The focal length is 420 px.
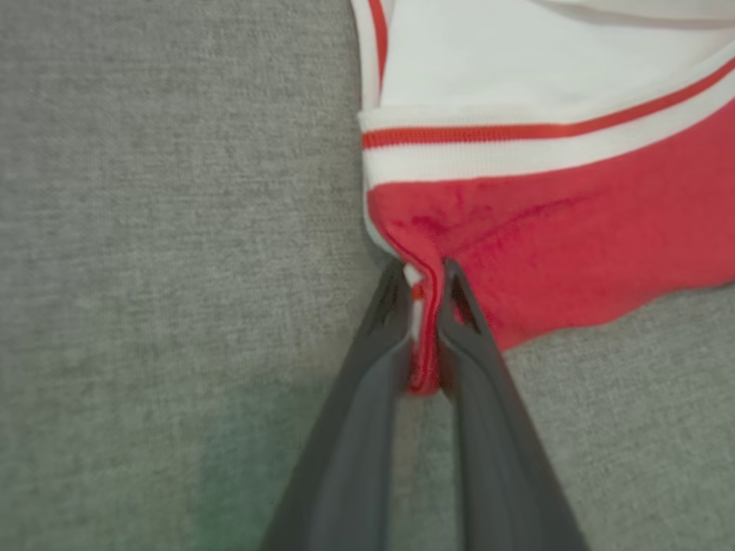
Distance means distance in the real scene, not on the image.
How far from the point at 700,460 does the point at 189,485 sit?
0.120 metres

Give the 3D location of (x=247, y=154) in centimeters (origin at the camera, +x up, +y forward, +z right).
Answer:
(2.7, 9.5, -2.6)

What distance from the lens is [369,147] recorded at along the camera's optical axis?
9.3cm

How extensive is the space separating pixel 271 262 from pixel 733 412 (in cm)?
12.9

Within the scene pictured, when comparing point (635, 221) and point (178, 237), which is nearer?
point (178, 237)

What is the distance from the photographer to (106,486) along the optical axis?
7.8 centimetres

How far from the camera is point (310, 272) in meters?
0.092

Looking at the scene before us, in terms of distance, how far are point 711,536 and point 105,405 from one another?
0.467 ft

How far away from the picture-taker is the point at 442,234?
0.316ft

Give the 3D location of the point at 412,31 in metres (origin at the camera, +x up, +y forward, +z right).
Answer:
(0.065, 0.107, 0.012)

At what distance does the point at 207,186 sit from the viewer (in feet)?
0.301

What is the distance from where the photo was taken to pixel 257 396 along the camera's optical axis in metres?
0.085

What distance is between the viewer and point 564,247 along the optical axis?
0.340 feet

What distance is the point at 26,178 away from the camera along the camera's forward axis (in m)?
0.086

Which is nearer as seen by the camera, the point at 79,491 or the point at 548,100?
the point at 79,491

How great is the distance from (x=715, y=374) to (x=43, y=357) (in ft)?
0.514

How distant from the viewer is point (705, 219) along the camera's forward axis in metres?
0.114

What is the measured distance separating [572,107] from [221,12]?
3.69 inches

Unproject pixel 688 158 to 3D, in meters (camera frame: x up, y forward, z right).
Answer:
(0.035, 0.115, 0.097)

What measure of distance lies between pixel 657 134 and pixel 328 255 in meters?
0.103
